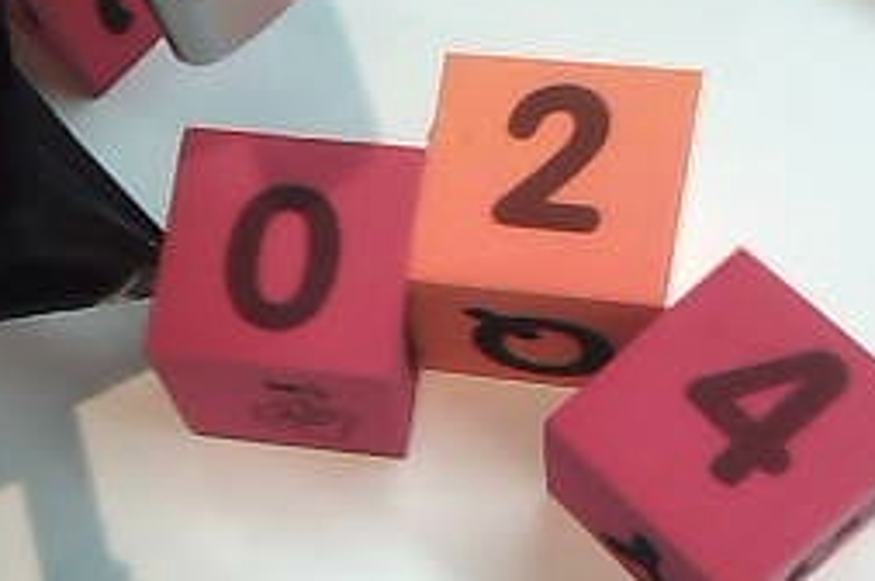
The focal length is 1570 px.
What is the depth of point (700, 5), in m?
0.368
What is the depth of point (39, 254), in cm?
29.5
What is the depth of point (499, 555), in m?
0.341
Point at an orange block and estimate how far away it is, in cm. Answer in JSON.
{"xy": [558, 160], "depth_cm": 30.6}
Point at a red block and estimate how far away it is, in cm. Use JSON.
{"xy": [281, 295], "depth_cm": 31.1}
